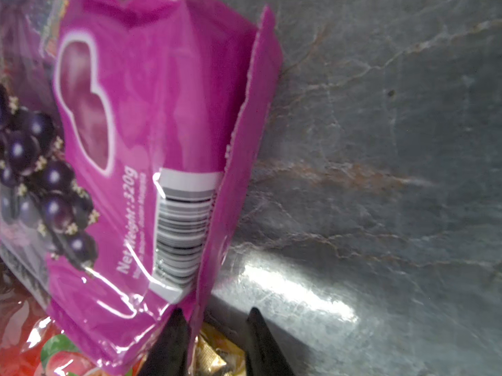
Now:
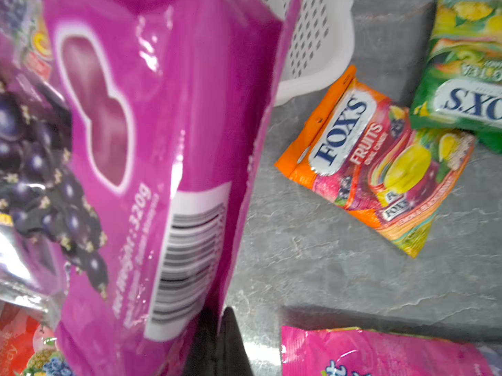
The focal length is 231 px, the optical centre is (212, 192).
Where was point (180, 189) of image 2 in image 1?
moved
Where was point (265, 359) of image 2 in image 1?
out of view
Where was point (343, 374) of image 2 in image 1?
out of view
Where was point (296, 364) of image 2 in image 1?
out of view
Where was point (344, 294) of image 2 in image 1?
out of view
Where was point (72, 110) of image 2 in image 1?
moved
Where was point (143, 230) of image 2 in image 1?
moved
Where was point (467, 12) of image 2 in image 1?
out of view
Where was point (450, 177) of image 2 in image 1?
out of view
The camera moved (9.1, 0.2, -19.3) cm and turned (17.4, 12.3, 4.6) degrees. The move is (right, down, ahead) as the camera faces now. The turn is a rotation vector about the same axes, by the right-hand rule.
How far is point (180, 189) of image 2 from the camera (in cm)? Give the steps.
Match in image 1: it moved, so can't triangulate
Depth ≈ 5.5 cm
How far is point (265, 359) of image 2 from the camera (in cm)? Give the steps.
Match in image 1: out of view, so can't triangulate
Depth ≈ 26.7 cm
